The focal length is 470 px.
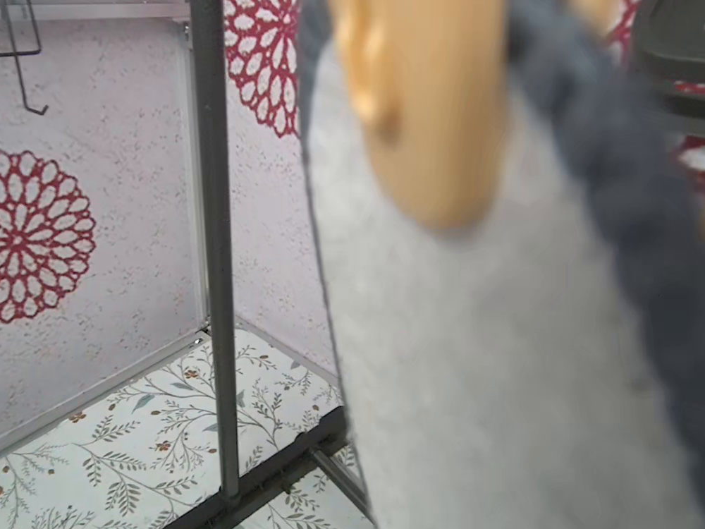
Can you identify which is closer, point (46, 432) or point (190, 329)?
point (46, 432)

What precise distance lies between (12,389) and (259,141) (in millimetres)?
396

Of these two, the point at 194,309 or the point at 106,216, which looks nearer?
the point at 106,216

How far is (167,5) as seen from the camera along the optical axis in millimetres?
492

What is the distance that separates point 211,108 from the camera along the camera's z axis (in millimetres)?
244

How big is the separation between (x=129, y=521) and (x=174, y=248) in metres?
0.345

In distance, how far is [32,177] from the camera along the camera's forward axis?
445 mm

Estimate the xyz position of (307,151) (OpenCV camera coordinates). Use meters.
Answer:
(-0.009, -0.019, 0.087)

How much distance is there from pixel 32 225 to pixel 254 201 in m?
0.257

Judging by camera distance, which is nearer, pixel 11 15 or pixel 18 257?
pixel 11 15

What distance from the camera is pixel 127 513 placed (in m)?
0.379

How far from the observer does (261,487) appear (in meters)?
0.405

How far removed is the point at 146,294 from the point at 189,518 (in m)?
0.323

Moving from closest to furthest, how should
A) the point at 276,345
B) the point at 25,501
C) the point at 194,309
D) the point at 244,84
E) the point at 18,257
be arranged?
the point at 25,501 → the point at 18,257 → the point at 244,84 → the point at 276,345 → the point at 194,309

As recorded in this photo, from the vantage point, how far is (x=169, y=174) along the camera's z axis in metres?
0.585

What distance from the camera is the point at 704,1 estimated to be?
287 millimetres

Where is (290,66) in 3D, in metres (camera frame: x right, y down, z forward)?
(-0.069, -0.190, 0.511)

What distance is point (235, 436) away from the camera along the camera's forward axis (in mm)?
355

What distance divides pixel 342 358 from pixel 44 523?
1.388ft

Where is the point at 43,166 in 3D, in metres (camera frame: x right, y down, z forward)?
(-0.317, -0.094, 0.451)

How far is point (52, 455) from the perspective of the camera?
0.416 metres

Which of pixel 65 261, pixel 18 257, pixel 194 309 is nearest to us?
pixel 18 257

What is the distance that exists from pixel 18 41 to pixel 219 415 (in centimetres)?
34.9
